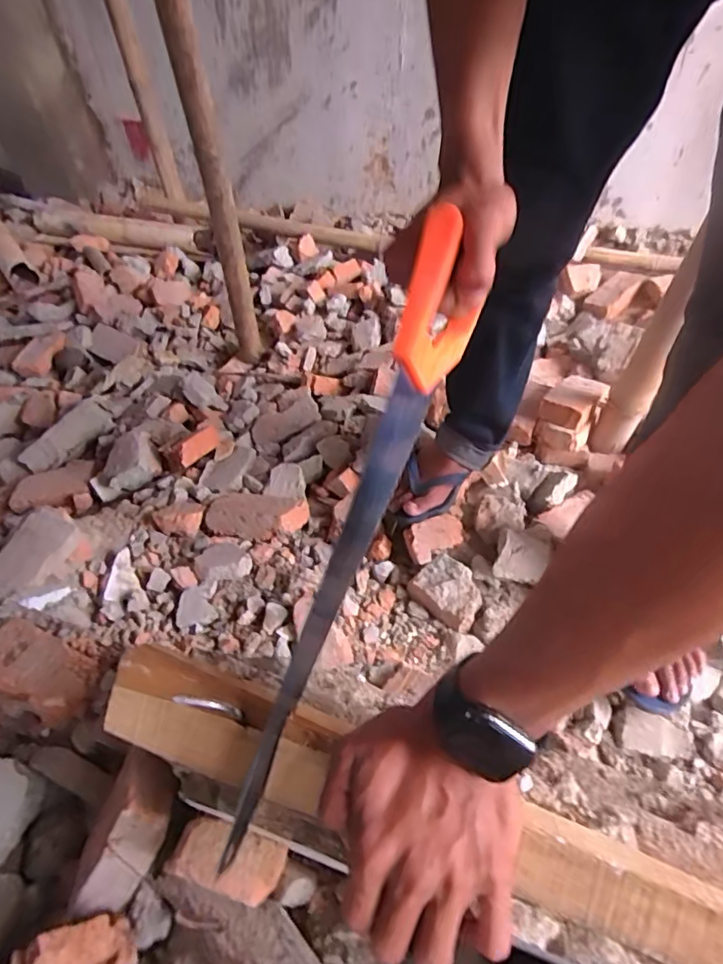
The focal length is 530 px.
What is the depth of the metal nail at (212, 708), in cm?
32.7
